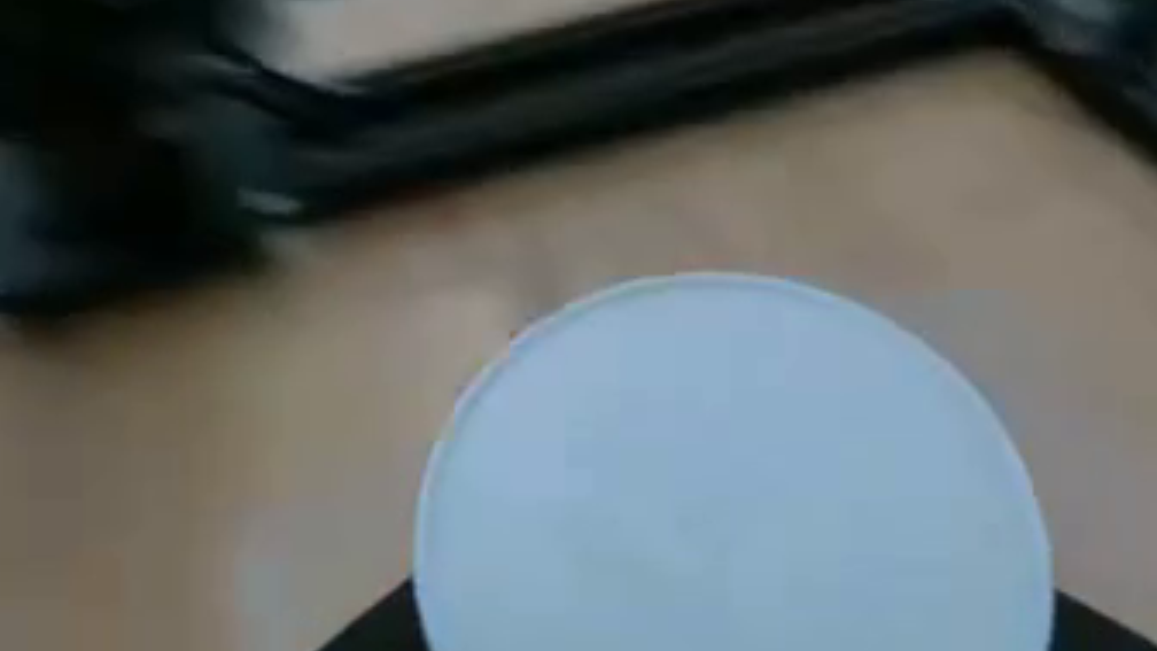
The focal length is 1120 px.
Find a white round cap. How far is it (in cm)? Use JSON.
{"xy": [731, 539], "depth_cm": 7.6}
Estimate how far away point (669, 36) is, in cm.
47.9
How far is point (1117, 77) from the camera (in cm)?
41.8
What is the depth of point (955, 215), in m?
0.390
